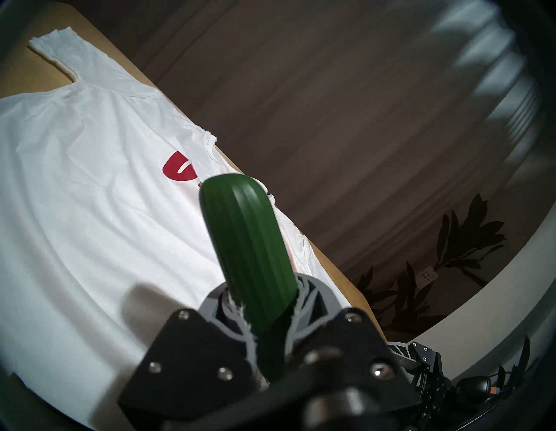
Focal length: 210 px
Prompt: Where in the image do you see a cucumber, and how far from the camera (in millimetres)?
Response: (249, 240), 82 mm

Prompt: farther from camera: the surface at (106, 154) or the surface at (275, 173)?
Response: the surface at (275, 173)

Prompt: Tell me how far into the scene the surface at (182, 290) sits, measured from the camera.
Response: 141 mm

